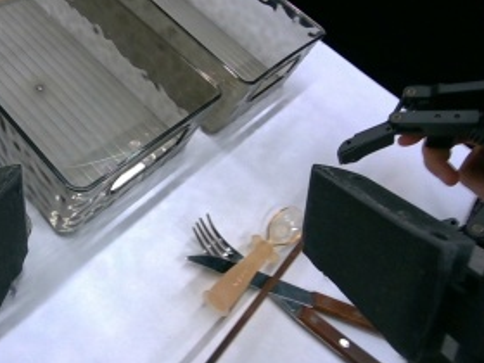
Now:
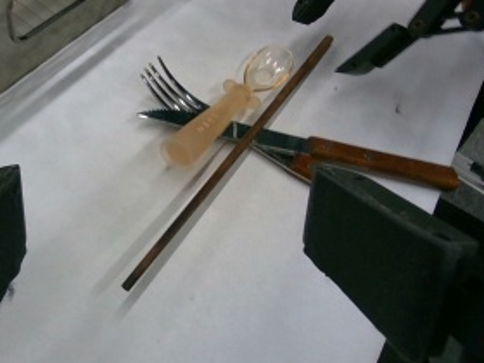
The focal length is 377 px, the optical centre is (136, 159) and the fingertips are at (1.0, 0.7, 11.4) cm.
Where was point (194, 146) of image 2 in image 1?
[230, 297]
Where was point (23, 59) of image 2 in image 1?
[105, 203]
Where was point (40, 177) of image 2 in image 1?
[109, 301]
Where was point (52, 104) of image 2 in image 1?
[121, 238]
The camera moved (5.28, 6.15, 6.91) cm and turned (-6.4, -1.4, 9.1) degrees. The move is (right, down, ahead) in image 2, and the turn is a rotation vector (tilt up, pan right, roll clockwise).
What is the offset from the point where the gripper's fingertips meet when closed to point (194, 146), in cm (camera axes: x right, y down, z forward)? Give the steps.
In image 1: (230, 297)
Lens distortion: small
Without the rotation = (230, 297) rotated by (6.4, 1.4, -9.1) degrees = (254, 235)
Shift in y = 235 − 146 = 89 px
Pixels from centre = 235 − 159 = 76 px
Depth = (focal length × move down − pixels from centre × move ahead) / shift = (377 × 6.15 − 76 × 6.91) / 89 = (2318.55 − 525.16) / 89 = 1793.39 / 89 = 20.2 cm
Right of the camera = (x − centre x) × depth / focal length = (194 − 136) × 20.2 / 377 = 3.1 cm
Down from the camera = (y − centre y) × depth / focal length = (146 − 159) × 20.2 / 377 = -0.7 cm
From the fingertips = (right, down, depth) − fingertips = (3.1, -0.7, 20.2) − (1.0, 0.7, 11.4) = (2.1, -1.4, 8.8) cm
Between the fingers? no
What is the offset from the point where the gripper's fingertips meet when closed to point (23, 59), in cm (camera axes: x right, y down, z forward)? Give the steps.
In image 1: (105, 203)
Lens distortion: small
Without the rotation = (105, 203) rotated by (6.4, 1.4, -9.1) degrees = (118, 164)
Shift in y = 164 − 59 = 105 px
Pixels from centre = 164 − 159 = 5 px
Depth = (focal length × move down − pixels from centre × move ahead) / shift = (377 × 6.15 − 5 × 6.91) / 105 = (2318.55 − 34.55) / 105 = 2284 / 105 = 21.8 cm
Right of the camera = (x − centre x) × depth / focal length = (23 − 136) × 21.8 / 377 = -6.5 cm
Down from the camera = (y − centre y) × depth / focal length = (59 − 159) × 21.8 / 377 = -5.8 cm
From the fingertips = (right, down, depth) − fingertips = (-6.5, -5.8, 21.8) − (1.0, 0.7, 11.4) = (-7.5, -6.5, 10.4) cm
Between the fingers? no
